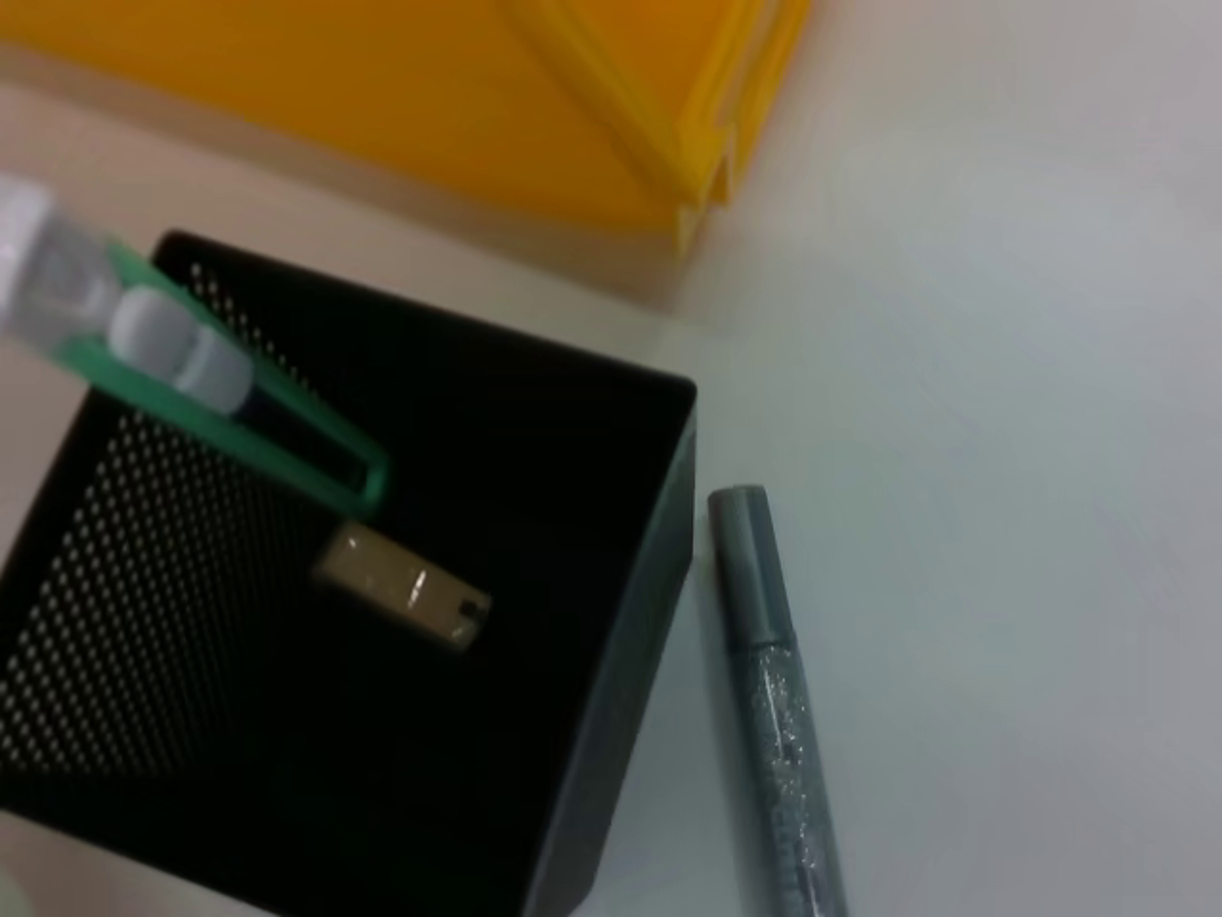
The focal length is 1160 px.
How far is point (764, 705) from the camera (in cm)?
22.3
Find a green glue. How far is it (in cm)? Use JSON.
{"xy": [209, 390], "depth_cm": 16.6}
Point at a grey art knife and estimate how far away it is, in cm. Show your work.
Position in the image: (774, 688)
Edges: (738, 711), (808, 697)
Size in pixels = sqrt((808 - 738)^2 + (711 - 697)^2) = 71 px
Actual size ≈ 1.4 cm
Depth = focal length * actual size / size in pixels = 1160 * 1.4 / 71 = 22.9 cm
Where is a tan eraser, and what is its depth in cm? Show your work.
Position in the image: (403, 583)
Edges: (328, 546), (480, 625)
Size in pixels = sqrt((480 - 328)^2 + (625 - 546)^2) = 171 px
Actual size ≈ 3.2 cm
Depth = focal length * actual size / size in pixels = 1160 * 3.2 / 171 = 21.7 cm
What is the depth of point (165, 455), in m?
0.191
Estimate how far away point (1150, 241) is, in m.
0.250
